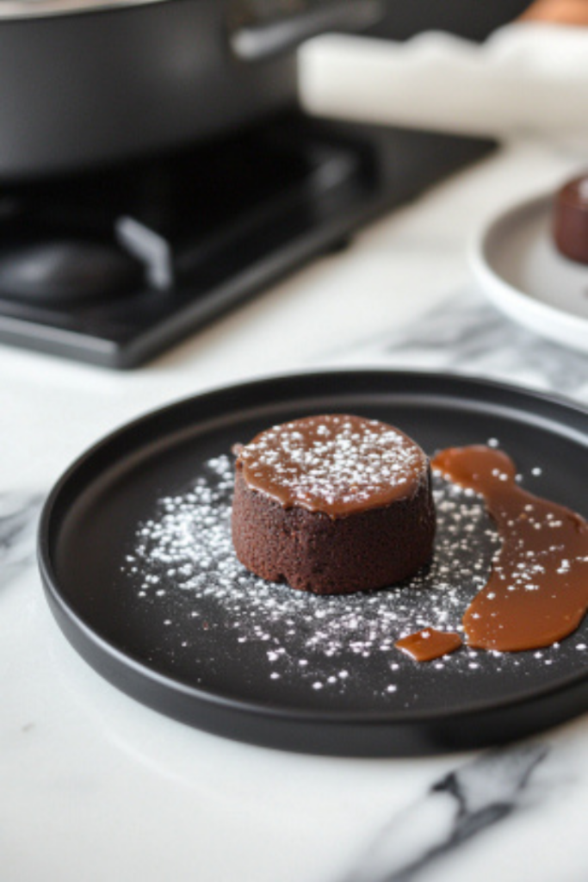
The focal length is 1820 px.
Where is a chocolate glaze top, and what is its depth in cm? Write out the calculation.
Position in the image: (333, 465)
Edges: (236, 463), (427, 467)
Apparent span = √((427 − 236)² + (467 − 463)²) = 191 px
Actual span ≈ 7.2 cm
Depth = focal length × actual span ÷ apparent span = 1820 × 7.2 ÷ 191 = 68.6 cm
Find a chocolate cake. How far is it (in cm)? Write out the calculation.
Position in the image: (332, 505)
Edges: (233, 500), (433, 510)
Apparent span = √((433 − 233)² + (510 − 500)²) = 200 px
Actual span ≈ 7.4 cm
Depth = focal length × actual span ÷ apparent span = 1820 × 7.4 ÷ 200 = 67.3 cm
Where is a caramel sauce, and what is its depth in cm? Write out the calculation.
Position in the image: (429, 644)
Edges: (396, 648), (461, 641)
Apparent span = √((461 − 396)² + (648 − 641)²) = 65 px
Actual span ≈ 2.3 cm
Depth = focal length × actual span ÷ apparent span = 1820 × 2.3 ÷ 65 = 64.4 cm
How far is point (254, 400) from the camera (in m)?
0.791
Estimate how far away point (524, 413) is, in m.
0.789
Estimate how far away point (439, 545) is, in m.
0.698
